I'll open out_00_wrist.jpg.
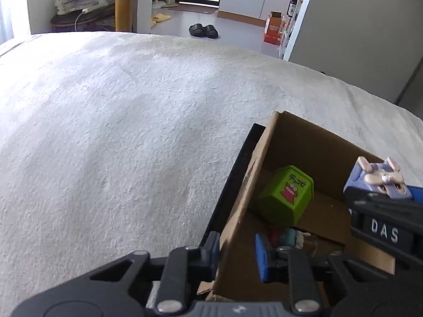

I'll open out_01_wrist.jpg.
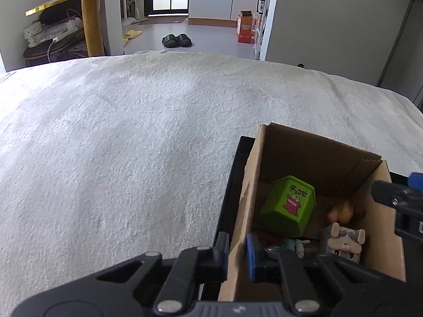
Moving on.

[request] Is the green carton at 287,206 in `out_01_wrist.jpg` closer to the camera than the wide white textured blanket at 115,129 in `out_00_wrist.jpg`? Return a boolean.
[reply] true
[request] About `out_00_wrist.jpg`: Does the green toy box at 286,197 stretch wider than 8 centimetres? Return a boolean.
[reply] false
